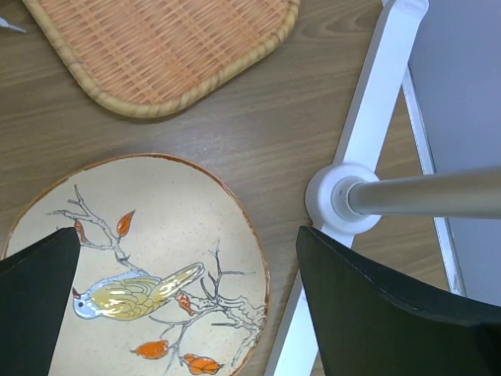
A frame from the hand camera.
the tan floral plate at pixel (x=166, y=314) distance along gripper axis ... 1.5 inches.
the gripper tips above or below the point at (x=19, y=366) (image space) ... Above.
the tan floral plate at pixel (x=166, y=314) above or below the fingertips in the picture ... Below.
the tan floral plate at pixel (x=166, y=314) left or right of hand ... Left.
